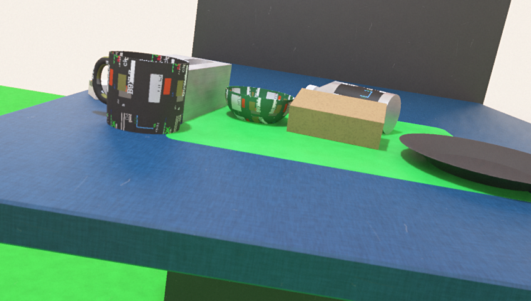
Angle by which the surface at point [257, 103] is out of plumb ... 8°
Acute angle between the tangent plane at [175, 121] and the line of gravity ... 5°
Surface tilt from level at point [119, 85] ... 89°
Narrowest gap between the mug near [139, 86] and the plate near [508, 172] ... 0.252m
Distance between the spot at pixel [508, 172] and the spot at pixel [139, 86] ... 0.429m
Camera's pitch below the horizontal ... 14°
